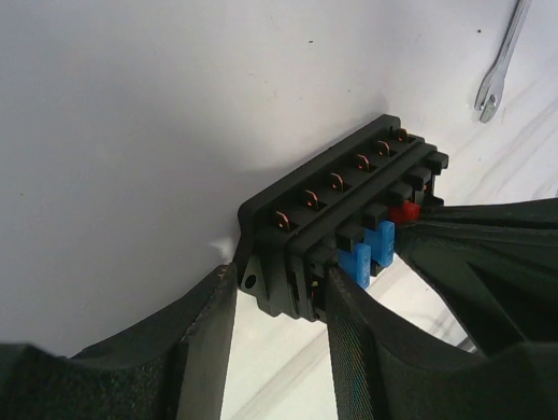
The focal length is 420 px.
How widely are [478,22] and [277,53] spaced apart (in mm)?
161

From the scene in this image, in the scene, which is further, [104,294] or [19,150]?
[104,294]

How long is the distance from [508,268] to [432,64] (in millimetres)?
127

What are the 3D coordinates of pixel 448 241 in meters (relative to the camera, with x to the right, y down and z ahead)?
(0.058, 0.011, 0.144)

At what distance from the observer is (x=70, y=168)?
0.336ft

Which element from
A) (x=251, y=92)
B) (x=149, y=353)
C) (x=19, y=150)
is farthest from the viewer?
(x=251, y=92)

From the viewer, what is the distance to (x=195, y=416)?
87 millimetres

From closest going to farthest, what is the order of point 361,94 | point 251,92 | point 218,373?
point 218,373 < point 251,92 < point 361,94

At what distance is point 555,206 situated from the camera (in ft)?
0.411

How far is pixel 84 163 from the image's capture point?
0.343 ft

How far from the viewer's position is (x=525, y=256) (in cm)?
11.6

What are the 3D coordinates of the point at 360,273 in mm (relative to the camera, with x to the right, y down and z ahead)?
(29, 23, 151)

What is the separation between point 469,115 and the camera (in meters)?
0.271

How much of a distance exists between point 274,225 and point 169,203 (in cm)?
3.9

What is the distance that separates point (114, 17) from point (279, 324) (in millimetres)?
140

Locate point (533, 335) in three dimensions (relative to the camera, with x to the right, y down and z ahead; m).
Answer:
(0.077, 0.038, 0.126)

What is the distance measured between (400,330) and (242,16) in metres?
0.096

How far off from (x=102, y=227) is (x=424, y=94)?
0.570 ft

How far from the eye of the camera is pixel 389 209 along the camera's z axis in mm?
168

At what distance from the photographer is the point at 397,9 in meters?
0.178

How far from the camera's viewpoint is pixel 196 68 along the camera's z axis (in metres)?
0.118

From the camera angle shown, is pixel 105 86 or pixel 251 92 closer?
pixel 105 86

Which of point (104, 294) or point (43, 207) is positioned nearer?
point (43, 207)
